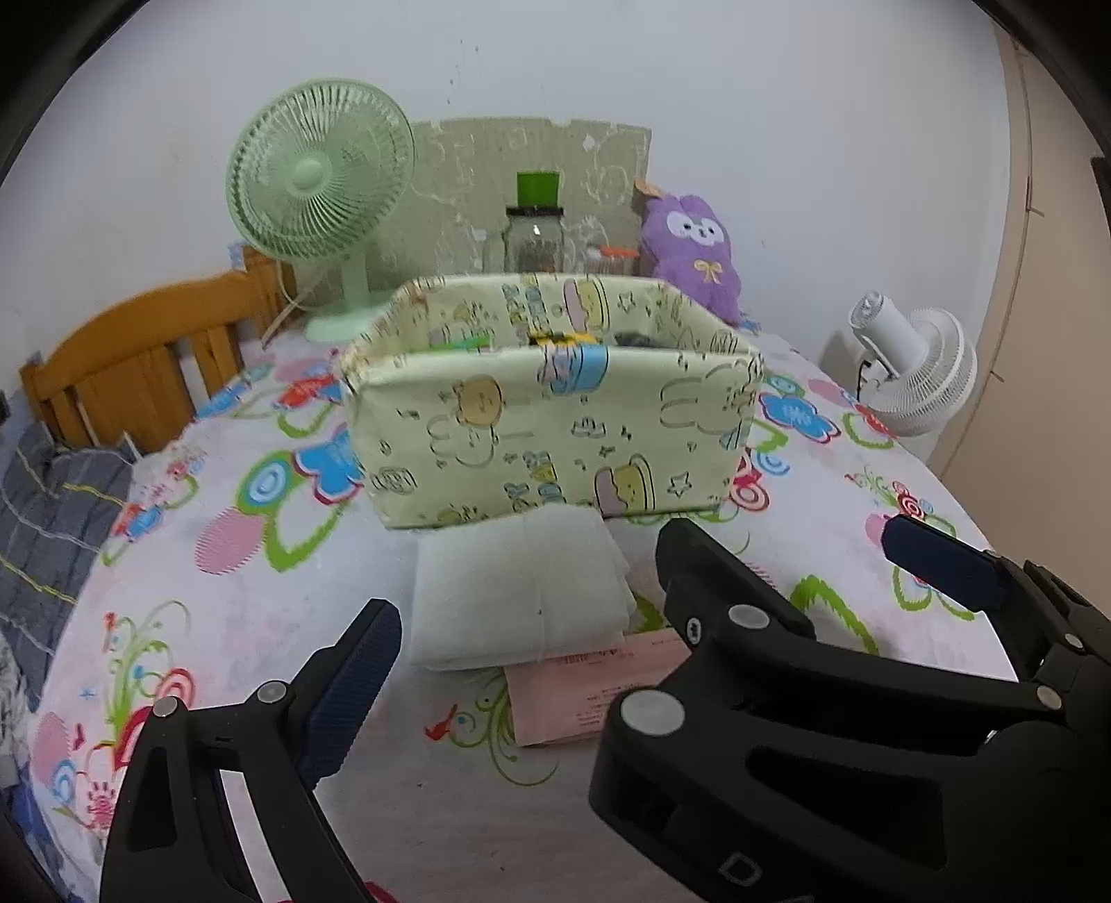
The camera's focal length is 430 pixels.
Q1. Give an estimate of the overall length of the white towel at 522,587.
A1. 3.5 in

